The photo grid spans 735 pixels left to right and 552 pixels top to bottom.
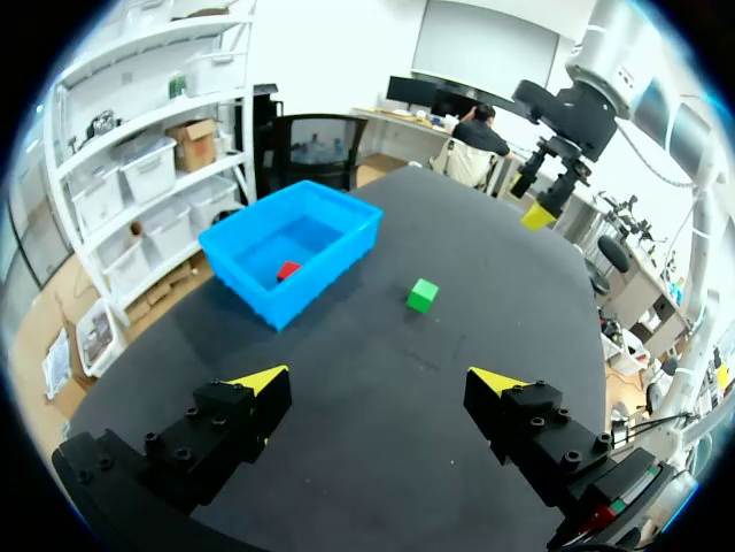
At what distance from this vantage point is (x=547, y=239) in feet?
1.980

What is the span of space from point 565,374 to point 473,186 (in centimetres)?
196.8

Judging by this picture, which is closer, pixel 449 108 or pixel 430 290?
pixel 430 290

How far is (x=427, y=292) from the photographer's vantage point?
1.045ft

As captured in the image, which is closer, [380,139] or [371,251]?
[371,251]

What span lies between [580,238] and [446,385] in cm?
290.9

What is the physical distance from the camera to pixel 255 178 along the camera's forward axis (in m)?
1.311

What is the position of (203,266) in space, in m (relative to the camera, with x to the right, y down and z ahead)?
(-1.070, -0.094, 1.210)

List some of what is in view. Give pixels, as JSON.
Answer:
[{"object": "red cube", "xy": [288, 273]}]

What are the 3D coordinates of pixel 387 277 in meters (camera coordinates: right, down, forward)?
(0.015, -0.006, 0.366)

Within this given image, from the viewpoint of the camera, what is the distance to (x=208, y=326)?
25.0cm

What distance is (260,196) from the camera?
54.07 inches

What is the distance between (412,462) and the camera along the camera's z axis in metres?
0.189

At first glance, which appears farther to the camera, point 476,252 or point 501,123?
point 501,123

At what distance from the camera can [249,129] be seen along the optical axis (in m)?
1.024

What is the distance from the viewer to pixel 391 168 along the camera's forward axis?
2815 mm

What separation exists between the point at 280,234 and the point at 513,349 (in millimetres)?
419

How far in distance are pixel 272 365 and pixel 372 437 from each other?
0.131 meters
